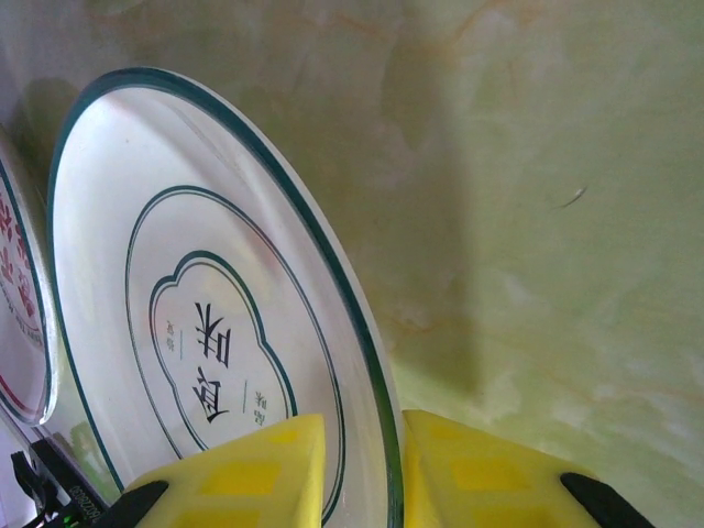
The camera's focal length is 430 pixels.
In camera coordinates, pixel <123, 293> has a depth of 0.163 meters.
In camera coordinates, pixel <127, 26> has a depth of 0.141 meters.
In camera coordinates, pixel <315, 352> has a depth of 0.104 meters.
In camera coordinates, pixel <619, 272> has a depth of 0.068 meters.
